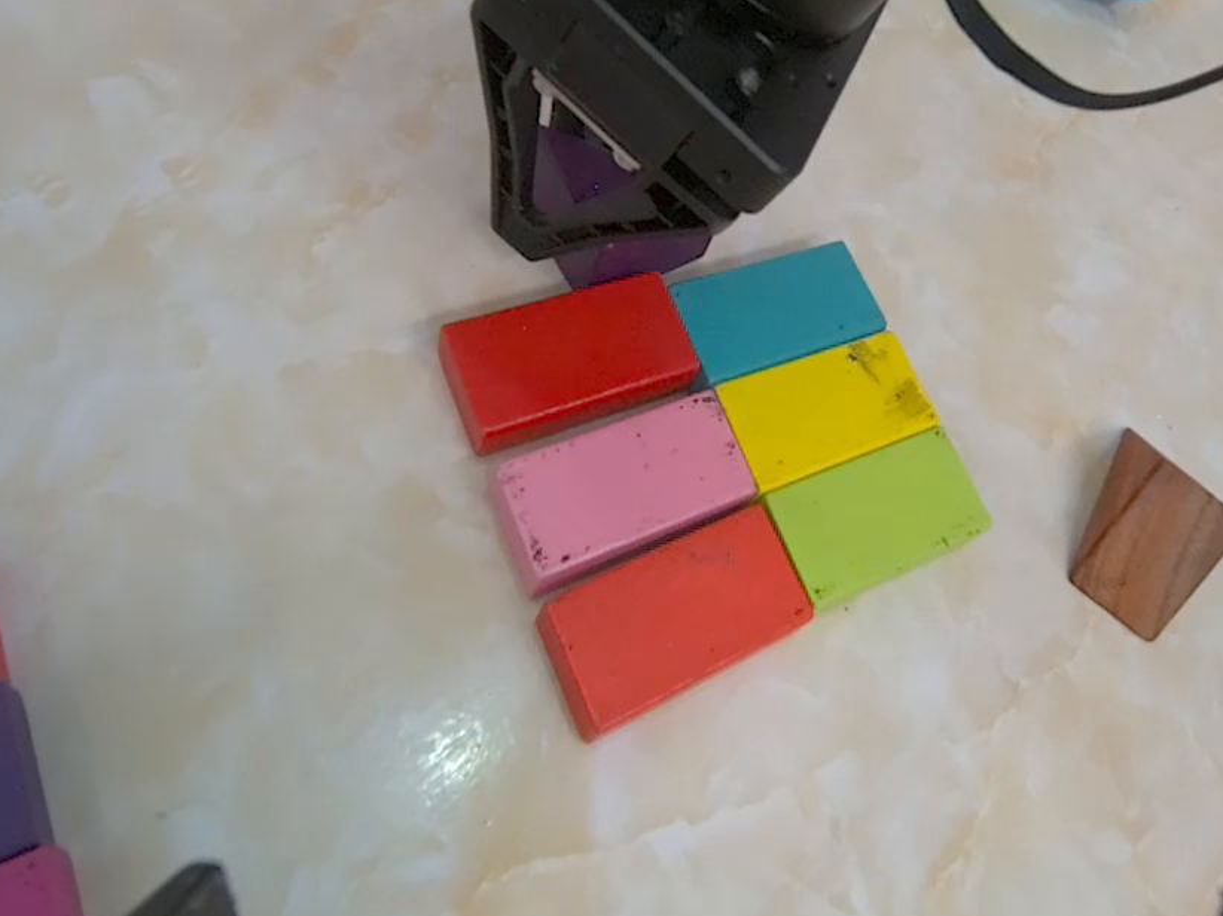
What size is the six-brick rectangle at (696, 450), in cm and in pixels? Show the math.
Real size ≈ 9.5 cm
Edges: (613, 283), (788, 634)
Size in pixels = √((788 - 613)² + (634 - 283)²) = 392 px
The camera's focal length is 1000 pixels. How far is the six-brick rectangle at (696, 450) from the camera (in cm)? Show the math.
Depth = focal length · real size / size in pixels = 1000 · 9.5 / 392 = 24.2 cm
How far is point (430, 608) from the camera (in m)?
0.23
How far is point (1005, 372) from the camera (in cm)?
31.6
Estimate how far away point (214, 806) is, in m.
0.20
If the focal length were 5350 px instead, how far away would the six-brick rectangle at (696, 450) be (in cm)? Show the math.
Depth = focal length · real size / size in pixels = 5350 · 9.5 / 392 = 129.7 cm
